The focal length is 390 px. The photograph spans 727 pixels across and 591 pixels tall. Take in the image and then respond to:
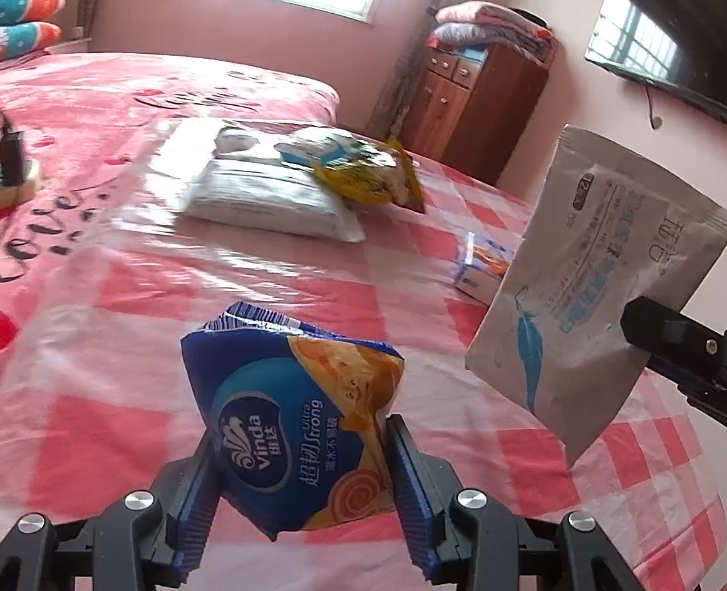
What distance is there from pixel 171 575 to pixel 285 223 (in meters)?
0.24

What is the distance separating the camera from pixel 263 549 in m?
0.12

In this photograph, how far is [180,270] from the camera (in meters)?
0.21

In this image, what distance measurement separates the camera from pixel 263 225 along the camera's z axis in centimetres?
26.5

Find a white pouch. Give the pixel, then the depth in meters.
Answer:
[594,297], 0.151 meters

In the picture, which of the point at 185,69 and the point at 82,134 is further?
the point at 185,69

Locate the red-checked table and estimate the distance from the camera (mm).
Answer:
[124,447], 122 mm

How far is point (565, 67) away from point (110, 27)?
281.1 cm

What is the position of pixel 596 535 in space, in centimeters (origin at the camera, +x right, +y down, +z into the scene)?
(5.3, 4.8, 5.9)

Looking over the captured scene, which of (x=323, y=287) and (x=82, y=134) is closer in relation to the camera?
(x=323, y=287)

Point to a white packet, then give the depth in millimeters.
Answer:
(268, 203), 263 millimeters

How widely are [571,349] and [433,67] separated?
225.5 cm

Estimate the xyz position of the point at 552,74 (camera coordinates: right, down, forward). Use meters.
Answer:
(0.863, -0.975, 1.337)

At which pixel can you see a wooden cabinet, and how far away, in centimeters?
(475,102), 145.6 centimeters

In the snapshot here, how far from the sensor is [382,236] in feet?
1.06

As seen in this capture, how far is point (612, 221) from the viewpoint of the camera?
14.8 cm

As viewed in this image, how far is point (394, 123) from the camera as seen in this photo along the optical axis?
245.0 cm

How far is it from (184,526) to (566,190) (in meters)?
0.20

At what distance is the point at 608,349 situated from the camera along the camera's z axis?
13.8 centimetres

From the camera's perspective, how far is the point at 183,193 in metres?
0.27

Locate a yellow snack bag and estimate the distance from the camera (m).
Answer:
(362, 178), 0.309 m

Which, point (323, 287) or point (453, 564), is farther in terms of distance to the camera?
point (323, 287)
